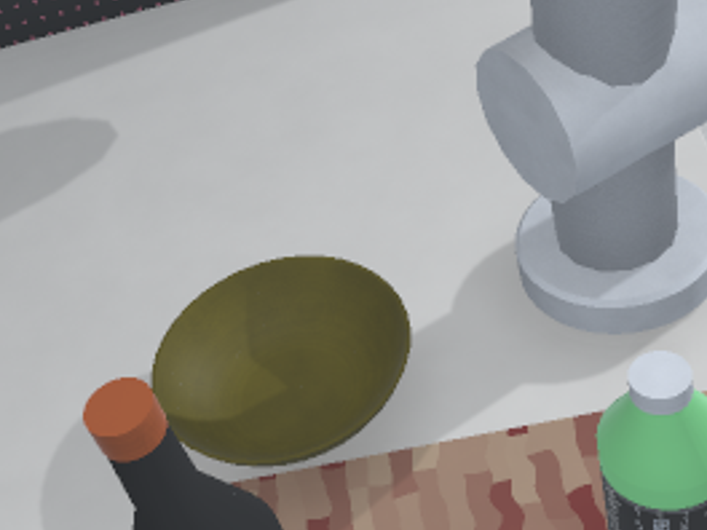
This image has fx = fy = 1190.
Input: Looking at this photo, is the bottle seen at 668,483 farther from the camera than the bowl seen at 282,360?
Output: no
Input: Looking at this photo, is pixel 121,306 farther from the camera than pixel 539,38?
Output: yes
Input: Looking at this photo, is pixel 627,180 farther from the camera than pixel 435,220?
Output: no
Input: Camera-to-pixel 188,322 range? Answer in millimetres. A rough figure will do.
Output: 871
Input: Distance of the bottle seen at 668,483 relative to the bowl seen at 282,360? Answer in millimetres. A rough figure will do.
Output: 347
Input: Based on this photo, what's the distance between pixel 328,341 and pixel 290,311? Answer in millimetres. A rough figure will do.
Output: 38
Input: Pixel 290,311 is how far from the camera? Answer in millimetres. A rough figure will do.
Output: 891
